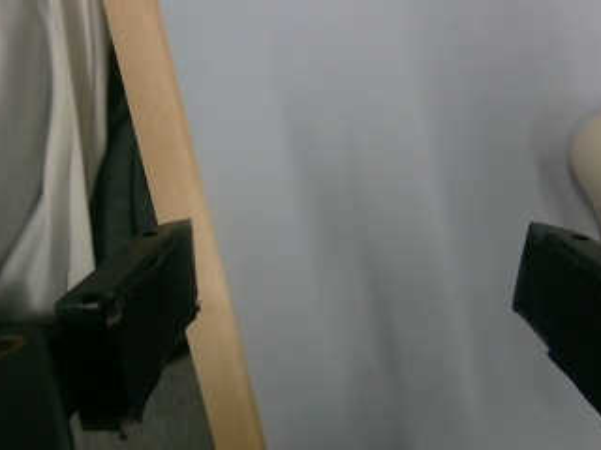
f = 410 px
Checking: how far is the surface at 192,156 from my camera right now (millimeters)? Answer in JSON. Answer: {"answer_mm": 188}
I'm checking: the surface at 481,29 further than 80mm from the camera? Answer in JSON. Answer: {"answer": true}
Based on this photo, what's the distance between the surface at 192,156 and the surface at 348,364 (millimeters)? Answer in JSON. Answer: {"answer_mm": 118}
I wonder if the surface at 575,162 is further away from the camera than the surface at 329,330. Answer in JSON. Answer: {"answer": false}
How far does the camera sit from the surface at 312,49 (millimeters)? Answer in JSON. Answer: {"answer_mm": 176}
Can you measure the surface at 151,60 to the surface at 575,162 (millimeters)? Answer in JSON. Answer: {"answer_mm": 184}
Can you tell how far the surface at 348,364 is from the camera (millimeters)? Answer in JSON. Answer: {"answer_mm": 183}
